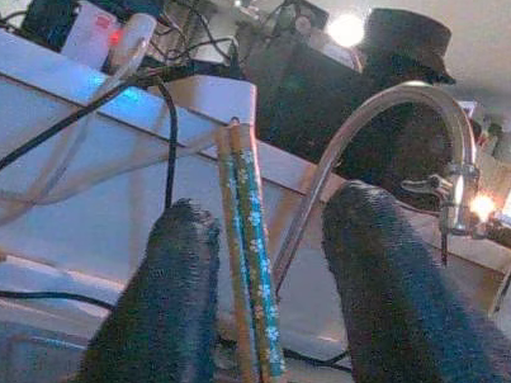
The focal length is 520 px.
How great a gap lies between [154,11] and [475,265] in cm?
52.0

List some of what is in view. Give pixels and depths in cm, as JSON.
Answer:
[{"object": "tap", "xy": [434, 98], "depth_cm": 42.9}]

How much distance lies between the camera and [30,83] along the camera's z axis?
422 mm

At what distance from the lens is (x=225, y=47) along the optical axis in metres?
0.537

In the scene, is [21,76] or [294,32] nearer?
[21,76]

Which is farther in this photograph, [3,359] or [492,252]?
[492,252]

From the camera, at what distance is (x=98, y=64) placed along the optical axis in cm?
49.1

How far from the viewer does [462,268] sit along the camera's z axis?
2.268 ft

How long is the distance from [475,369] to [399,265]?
0.73 inches

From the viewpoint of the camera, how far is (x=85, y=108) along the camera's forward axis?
412 mm

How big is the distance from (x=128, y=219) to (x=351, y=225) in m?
0.430

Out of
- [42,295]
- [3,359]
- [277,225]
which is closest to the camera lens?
[3,359]

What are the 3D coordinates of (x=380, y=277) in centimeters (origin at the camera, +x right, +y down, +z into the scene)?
(1.9, 1.3, 7.8)

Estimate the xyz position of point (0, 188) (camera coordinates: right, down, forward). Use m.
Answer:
(-0.228, -0.002, 0.446)

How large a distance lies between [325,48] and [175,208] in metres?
0.603

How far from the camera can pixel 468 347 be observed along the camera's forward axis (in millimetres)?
63

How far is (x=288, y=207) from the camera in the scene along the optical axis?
0.570 m

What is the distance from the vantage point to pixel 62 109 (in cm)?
44.7
